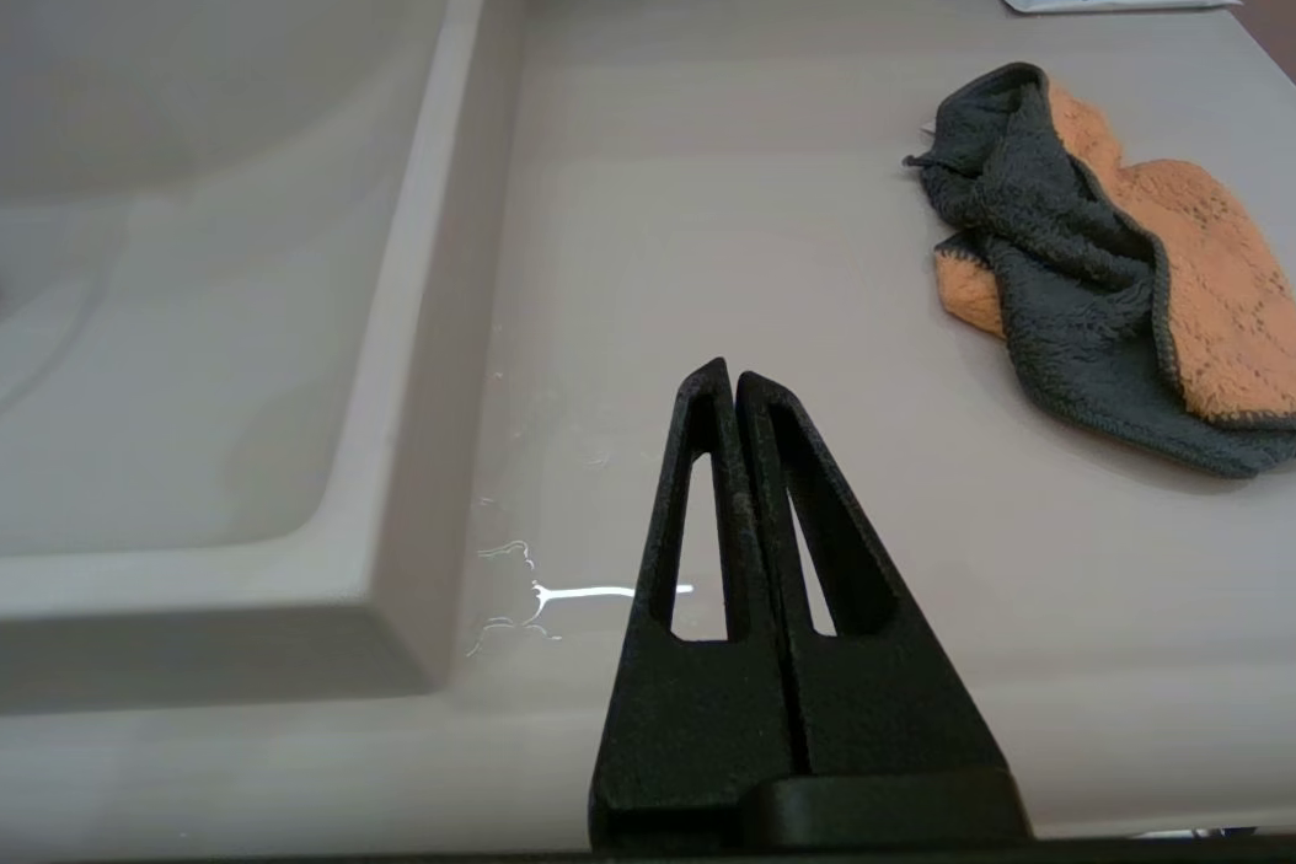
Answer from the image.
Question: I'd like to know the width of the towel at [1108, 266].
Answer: about 0.175 metres

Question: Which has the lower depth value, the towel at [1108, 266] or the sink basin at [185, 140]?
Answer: the towel

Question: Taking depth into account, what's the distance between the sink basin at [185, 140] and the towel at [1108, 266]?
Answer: about 0.420 metres

